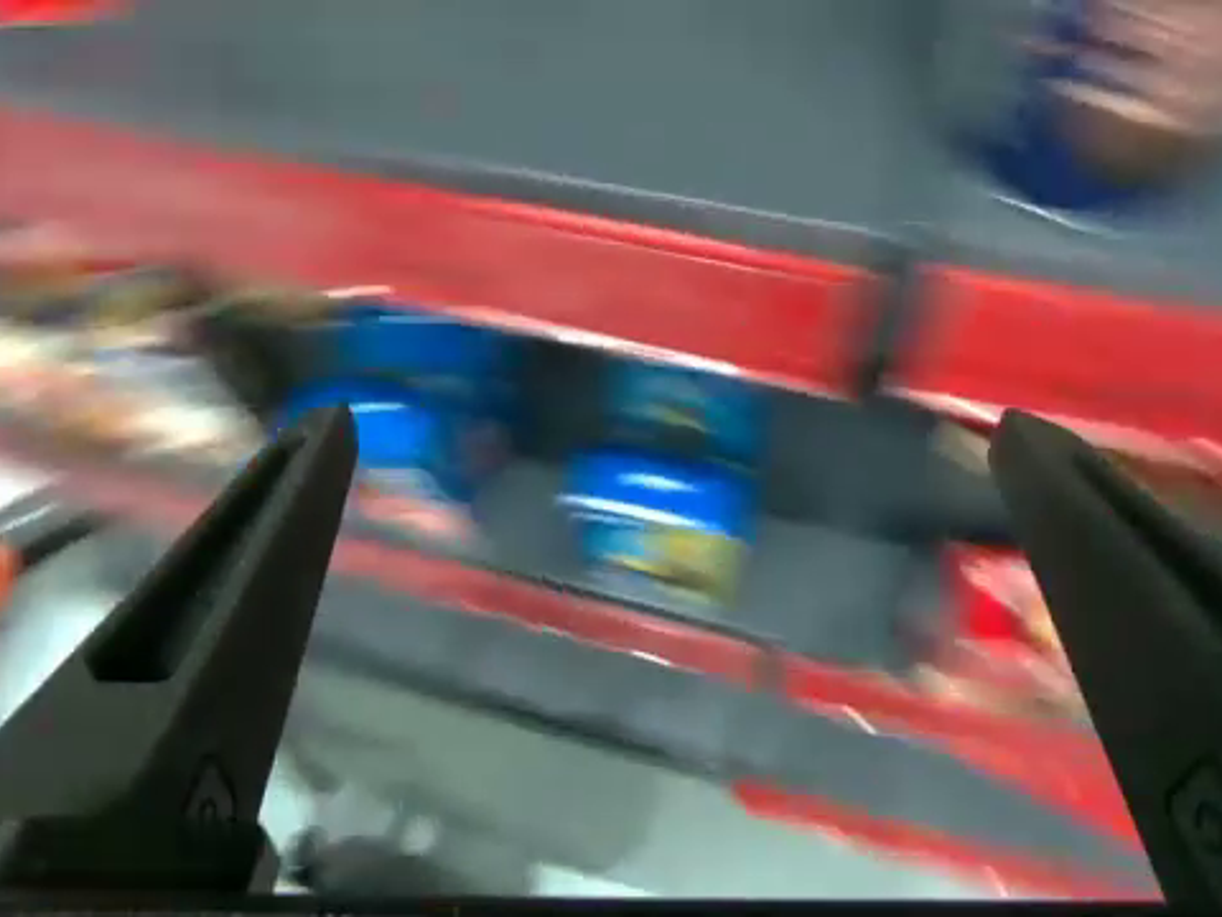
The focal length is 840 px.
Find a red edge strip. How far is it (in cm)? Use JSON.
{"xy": [660, 294], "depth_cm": 24.0}
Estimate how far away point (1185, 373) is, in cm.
21.0
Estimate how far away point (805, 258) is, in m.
0.226
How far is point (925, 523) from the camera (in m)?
0.566
